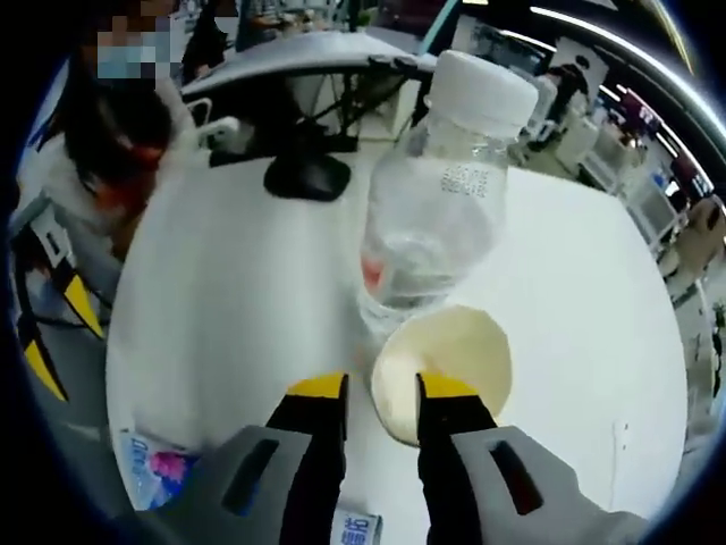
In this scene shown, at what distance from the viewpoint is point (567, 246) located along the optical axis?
0.269 metres

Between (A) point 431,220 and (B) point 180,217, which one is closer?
(A) point 431,220

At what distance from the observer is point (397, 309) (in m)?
0.124

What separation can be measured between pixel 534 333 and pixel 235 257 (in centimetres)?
29.6

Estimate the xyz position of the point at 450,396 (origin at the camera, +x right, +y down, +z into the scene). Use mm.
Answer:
(30, 50, 80)

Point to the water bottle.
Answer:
[437,215]

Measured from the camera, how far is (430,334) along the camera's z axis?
0.360 feet

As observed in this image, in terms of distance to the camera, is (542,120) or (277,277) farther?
(542,120)

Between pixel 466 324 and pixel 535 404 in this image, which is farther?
pixel 535 404

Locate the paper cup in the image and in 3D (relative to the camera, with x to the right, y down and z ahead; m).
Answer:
(474, 345), at (0.050, 0.040, 0.109)

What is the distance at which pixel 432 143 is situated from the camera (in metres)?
0.067

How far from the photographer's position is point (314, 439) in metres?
0.065

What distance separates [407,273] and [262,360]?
0.132 meters

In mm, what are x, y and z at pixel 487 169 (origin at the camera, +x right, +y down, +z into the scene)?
(35, -30, 65)

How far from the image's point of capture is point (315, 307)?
7.22 inches

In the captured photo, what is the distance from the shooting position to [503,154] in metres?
0.063

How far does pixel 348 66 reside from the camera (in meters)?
0.163

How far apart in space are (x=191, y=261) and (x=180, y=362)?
9.9 cm

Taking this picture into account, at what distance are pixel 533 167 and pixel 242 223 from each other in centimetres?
261.4
